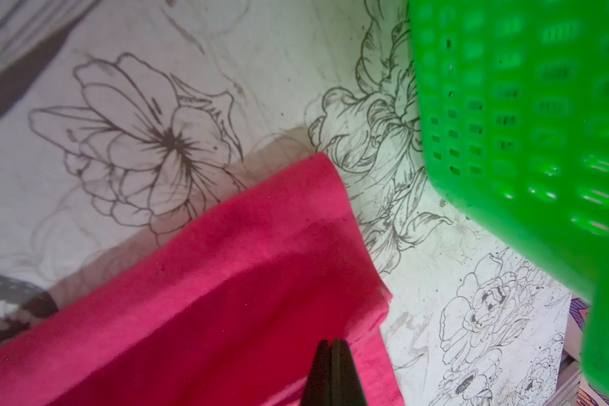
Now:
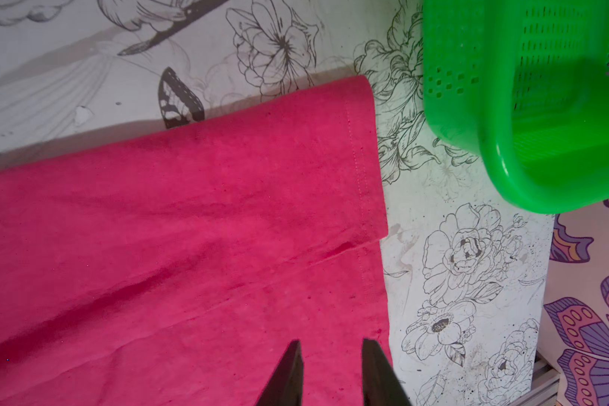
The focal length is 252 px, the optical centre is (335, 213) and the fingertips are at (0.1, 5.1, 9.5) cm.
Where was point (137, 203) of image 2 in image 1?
out of view
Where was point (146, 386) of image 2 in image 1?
out of view
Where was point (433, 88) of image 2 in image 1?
[431, 146]
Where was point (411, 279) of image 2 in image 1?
[428, 359]
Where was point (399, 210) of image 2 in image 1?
[405, 297]
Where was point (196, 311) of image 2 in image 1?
out of view
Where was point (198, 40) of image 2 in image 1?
out of view
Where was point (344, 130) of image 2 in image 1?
[305, 236]
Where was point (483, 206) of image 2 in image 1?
[506, 250]
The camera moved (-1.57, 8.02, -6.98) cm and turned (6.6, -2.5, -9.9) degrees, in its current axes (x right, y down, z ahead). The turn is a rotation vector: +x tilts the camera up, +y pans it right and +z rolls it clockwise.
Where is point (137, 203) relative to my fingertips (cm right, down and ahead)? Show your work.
Same point in image 1: out of view, so can't triangulate
Estimated depth ~ 15.0 cm
Right of the camera = (x - centre x) * depth / focal length = (137 - 335) * 15.0 / 252 = -11.8 cm
Down from the camera = (y - centre y) * depth / focal length = (203 - 213) * 15.0 / 252 = -0.6 cm
From the fingertips = (right, down, depth) - fingertips = (-11.8, -0.6, 15.0) - (0.1, 5.1, 9.5) = (-11.9, -5.7, 5.5) cm
Between the fingers? no
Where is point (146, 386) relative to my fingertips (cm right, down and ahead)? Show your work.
Same point in image 1: out of view, so can't triangulate
Estimated depth ~ 18.6 cm
Right of the camera ~ -14.0 cm
Down from the camera ~ 11.9 cm
From the fingertips = (right, down, depth) - fingertips = (-14.0, 11.9, 18.6) - (0.1, 5.1, 9.5) = (-14.1, 6.8, 9.1) cm
Between the fingers? no
